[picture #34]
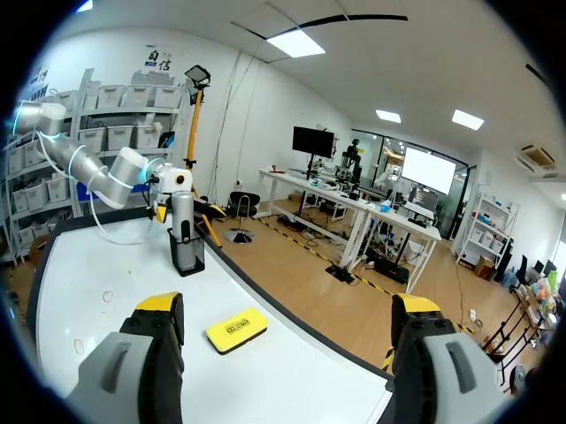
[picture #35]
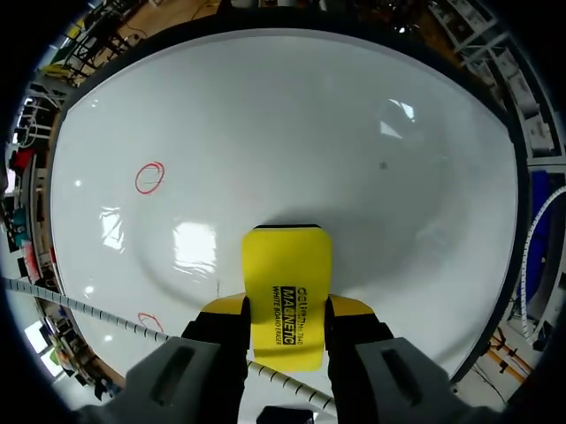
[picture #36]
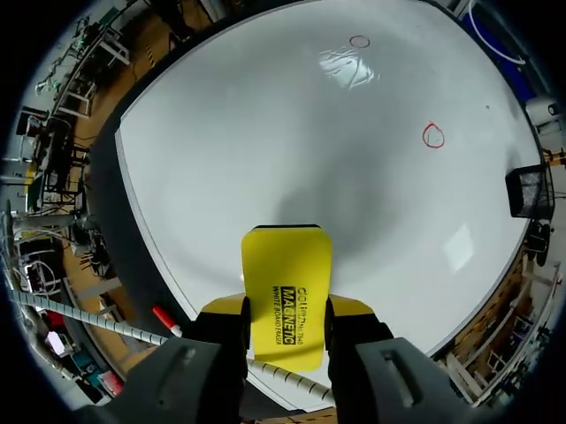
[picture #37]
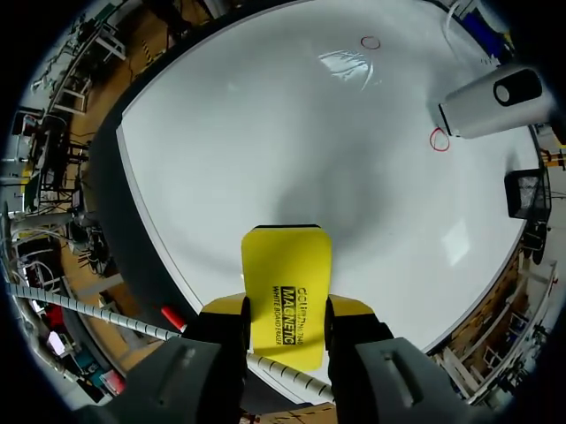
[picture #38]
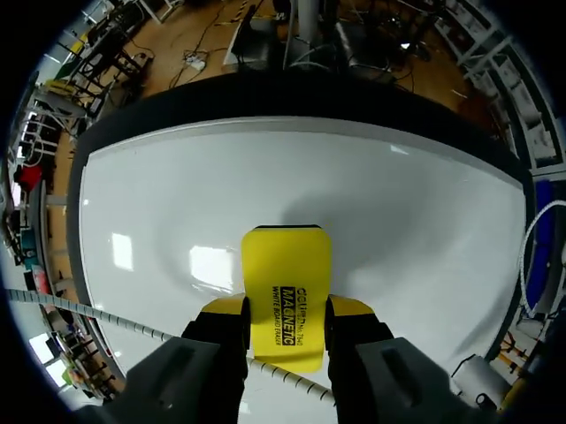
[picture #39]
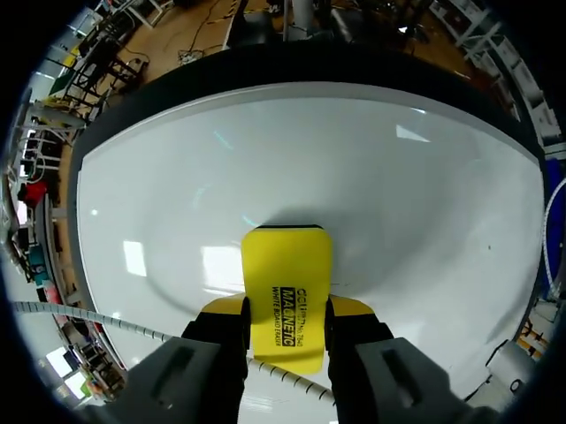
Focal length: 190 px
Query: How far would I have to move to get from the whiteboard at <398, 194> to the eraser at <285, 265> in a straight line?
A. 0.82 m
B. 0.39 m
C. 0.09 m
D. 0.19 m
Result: C
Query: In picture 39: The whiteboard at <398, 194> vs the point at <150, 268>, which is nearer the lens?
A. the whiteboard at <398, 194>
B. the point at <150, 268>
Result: A
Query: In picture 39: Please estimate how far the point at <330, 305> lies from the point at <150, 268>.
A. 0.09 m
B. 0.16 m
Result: B
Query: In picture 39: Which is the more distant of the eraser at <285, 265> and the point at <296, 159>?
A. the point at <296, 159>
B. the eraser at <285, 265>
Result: A
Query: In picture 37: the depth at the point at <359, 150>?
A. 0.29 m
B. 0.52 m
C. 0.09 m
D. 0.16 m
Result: D
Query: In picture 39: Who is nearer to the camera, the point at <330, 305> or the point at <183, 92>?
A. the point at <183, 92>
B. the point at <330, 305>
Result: B
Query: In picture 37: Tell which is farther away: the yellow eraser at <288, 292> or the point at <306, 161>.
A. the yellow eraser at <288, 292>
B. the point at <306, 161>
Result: B
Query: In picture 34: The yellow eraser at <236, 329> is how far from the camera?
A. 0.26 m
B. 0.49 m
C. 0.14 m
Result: A
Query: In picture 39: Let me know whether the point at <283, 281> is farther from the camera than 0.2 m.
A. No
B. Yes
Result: A
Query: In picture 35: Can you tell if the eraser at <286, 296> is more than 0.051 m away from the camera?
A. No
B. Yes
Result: B
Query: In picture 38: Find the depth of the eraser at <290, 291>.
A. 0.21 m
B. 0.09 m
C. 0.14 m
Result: B
